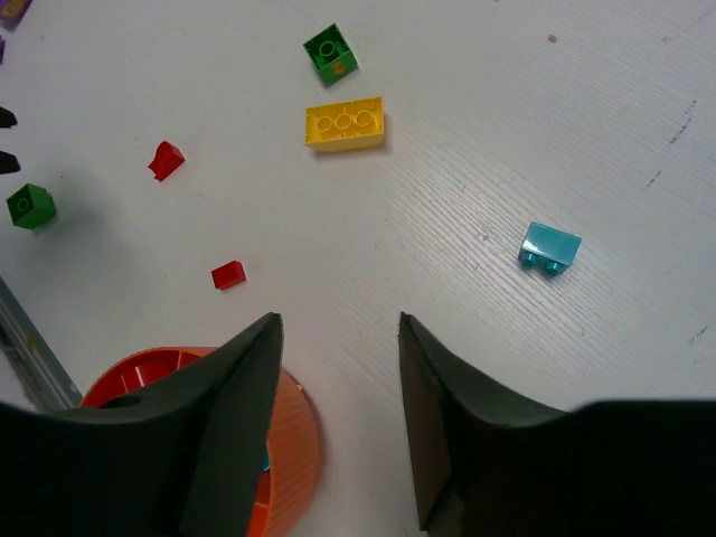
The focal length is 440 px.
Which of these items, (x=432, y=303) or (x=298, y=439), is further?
(x=432, y=303)

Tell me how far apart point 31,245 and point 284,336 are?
0.299 m

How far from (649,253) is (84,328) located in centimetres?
46.6

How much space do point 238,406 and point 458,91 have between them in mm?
312

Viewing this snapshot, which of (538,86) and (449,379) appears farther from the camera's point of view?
(538,86)

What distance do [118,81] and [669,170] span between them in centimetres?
49.1

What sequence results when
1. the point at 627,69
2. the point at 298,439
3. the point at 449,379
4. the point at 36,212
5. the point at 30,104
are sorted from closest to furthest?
the point at 449,379 < the point at 298,439 < the point at 627,69 < the point at 36,212 < the point at 30,104

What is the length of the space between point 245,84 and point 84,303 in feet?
0.832

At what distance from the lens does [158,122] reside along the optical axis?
0.415 metres

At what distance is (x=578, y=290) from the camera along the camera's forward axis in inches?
11.48

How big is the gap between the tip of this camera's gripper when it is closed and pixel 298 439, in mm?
155

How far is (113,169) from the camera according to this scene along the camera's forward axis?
0.423m

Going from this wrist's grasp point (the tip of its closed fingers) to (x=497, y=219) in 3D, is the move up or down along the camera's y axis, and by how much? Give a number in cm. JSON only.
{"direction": "up", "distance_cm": 5.6}

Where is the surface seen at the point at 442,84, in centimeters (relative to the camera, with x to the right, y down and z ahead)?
(6.6, -14.9, 34.0)

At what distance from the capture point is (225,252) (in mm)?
373

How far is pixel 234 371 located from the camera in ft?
0.304

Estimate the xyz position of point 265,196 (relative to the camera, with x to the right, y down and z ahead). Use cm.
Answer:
(-7.8, -6.6, 37.0)

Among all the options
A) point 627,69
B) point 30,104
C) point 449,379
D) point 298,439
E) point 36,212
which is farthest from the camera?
point 30,104

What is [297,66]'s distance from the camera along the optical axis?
1.248 ft

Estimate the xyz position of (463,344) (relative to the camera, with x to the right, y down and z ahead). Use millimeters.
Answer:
(74, 48, 307)

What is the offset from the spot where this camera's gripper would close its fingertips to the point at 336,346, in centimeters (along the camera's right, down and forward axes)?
(-1.1, 3.8, 18.4)

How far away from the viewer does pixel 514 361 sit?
29.6 centimetres

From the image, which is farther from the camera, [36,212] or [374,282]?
[36,212]

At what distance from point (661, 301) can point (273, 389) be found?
26.2cm

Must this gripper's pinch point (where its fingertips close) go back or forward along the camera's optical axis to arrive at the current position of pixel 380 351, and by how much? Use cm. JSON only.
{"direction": "forward", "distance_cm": 17.4}

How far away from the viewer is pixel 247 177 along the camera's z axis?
37.8 centimetres

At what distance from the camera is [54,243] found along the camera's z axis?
1.415 ft
